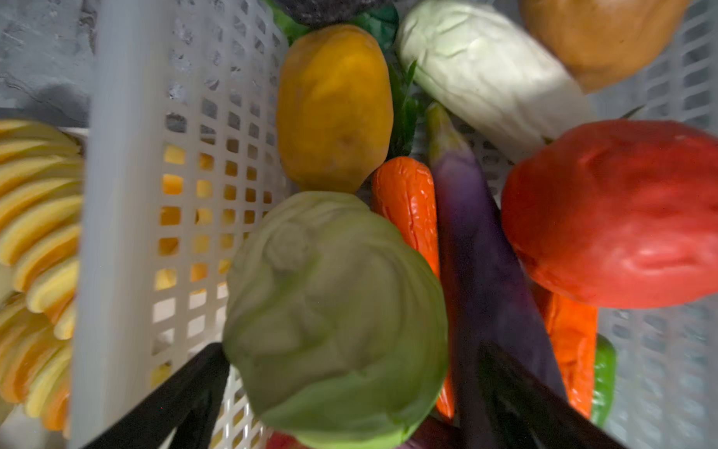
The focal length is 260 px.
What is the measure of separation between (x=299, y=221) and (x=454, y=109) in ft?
0.341

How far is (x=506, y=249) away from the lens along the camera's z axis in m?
0.130

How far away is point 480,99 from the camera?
0.127m

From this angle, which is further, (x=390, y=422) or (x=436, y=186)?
(x=436, y=186)

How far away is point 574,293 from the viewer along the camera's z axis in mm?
109

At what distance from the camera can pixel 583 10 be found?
11.0 cm

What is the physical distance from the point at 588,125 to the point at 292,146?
12.8cm

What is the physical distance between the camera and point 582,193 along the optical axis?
9.4cm

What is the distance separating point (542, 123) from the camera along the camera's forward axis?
4.91 inches

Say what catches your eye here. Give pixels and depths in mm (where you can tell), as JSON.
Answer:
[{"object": "white basket", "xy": [121, 233]}, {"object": "red tomato", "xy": [625, 217], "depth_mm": 88}, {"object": "carrot", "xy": [408, 201], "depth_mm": 140}, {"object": "purple aubergine", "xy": [484, 250], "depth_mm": 132}, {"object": "green cabbage", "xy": [335, 310], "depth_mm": 79}]

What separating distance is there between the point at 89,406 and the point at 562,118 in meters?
0.209

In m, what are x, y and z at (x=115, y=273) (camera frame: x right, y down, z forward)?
(-0.079, 0.015, 0.084)

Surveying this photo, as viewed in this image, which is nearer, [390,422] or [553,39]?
[390,422]

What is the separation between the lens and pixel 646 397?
14.4 cm

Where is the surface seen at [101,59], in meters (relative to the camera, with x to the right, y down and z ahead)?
(-0.083, -0.049, 0.079)

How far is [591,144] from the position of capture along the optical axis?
3.76 inches

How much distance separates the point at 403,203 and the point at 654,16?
131 mm

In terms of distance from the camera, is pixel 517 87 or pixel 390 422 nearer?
pixel 390 422
